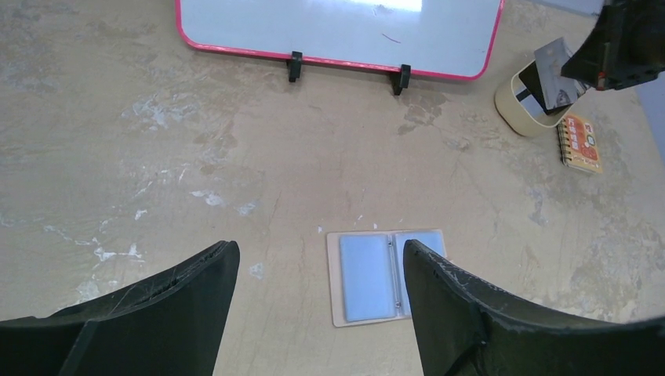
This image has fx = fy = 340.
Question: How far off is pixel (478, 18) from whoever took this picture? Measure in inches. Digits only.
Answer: 18.0

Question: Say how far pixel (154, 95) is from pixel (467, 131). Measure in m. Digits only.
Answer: 0.429

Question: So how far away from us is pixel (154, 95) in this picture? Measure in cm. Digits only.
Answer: 38.3

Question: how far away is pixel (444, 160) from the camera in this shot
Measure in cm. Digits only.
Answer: 48.2

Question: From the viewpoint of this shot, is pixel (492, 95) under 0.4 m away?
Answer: No.

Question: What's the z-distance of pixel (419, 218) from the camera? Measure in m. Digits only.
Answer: 0.441

